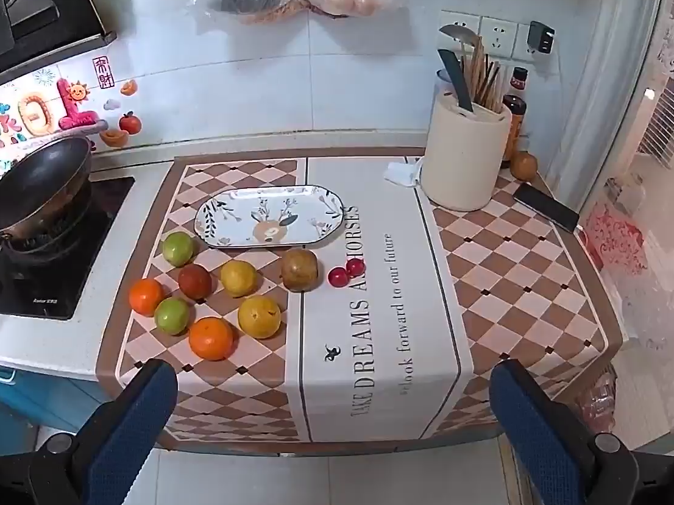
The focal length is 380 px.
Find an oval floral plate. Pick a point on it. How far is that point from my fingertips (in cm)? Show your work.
Where the fingertips would meet: pixel (335, 358), depth ≈ 12.9 cm
Oval floral plate: pixel (266, 215), depth ≈ 70.2 cm
Ahead = object depth − fingertip depth = 70.2 − 12.9 = 57.3 cm
Right of the fingertips ≈ -12.7 cm
Down from the fingertips ≈ -10.9 cm
Total distance = √(ahead² + right² + down²) = √(57.3² + (-12.7)² + (-10.9)²) = 59.7 cm
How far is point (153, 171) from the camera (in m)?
0.83
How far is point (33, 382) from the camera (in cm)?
55.8
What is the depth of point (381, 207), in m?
0.72
